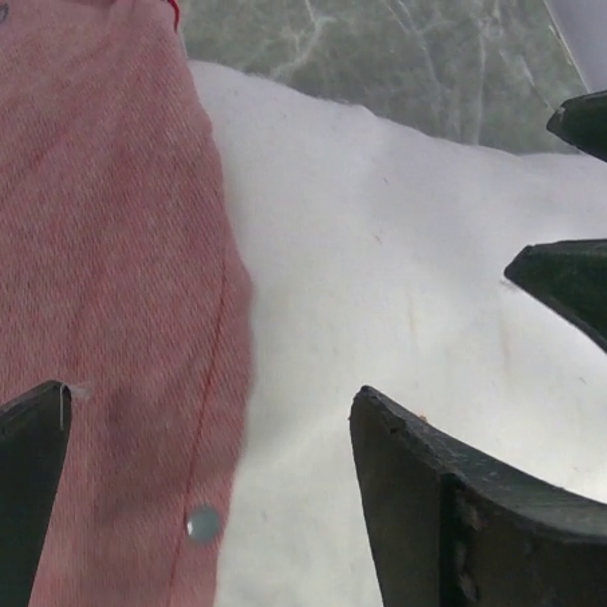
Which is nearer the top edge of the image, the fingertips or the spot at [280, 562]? The fingertips
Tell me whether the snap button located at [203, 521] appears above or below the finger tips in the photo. Below
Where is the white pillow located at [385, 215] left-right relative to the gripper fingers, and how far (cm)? Right: 7.0 cm
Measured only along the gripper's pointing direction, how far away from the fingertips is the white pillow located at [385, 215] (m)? 0.110 m
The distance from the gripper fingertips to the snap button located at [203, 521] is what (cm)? 5.7 cm
